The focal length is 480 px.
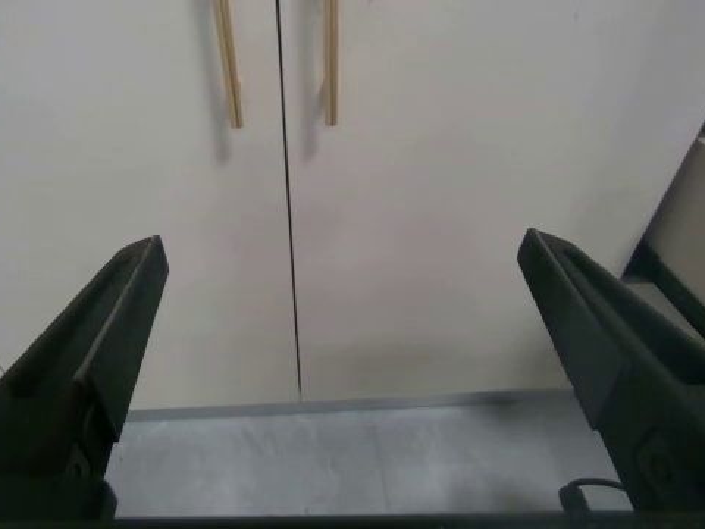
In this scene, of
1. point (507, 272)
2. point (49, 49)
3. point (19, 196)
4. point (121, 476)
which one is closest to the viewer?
point (49, 49)

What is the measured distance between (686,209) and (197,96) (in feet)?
1.628

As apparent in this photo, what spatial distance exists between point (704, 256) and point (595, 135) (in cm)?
20.6

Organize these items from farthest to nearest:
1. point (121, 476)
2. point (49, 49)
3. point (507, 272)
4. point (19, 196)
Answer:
point (121, 476) → point (507, 272) → point (19, 196) → point (49, 49)

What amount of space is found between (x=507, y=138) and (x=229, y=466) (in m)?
0.570

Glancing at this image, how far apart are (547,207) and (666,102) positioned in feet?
0.407

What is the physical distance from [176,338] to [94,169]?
22.1 cm

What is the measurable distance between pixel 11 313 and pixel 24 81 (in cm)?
26.6

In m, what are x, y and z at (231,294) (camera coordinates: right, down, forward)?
(-0.130, 0.031, 0.497)

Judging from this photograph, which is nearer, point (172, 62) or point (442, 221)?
point (172, 62)

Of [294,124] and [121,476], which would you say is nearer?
[294,124]

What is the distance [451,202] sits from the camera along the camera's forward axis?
0.458 metres

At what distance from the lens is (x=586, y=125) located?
1.397 feet

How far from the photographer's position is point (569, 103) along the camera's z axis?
410mm

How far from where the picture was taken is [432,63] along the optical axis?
0.370 meters

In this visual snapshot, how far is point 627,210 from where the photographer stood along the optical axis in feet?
1.627

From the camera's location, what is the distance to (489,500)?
0.680 metres

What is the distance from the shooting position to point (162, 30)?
0.325 m

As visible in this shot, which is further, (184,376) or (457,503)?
(457,503)

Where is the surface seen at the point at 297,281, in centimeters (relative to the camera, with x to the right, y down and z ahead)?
(-5.9, 1.7, 49.6)

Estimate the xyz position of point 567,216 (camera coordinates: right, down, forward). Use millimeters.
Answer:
(209, -47, 489)

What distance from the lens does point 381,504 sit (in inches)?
26.27

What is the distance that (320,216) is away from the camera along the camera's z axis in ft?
1.467
